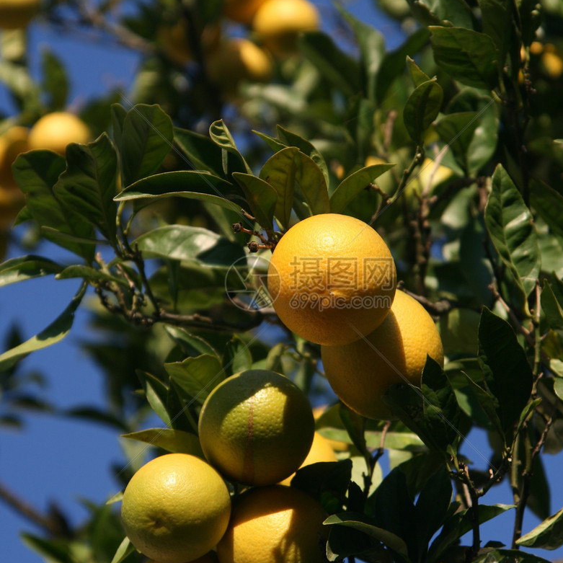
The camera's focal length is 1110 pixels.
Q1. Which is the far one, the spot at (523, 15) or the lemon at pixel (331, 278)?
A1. the spot at (523, 15)

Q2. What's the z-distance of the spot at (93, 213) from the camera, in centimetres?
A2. 71 centimetres

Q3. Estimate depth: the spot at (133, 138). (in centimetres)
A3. 67 centimetres

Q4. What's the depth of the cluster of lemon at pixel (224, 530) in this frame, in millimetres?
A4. 628 millimetres

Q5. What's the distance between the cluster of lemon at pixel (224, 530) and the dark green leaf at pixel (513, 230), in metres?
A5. 0.25 metres

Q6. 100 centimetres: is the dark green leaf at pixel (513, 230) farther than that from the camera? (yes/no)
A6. no

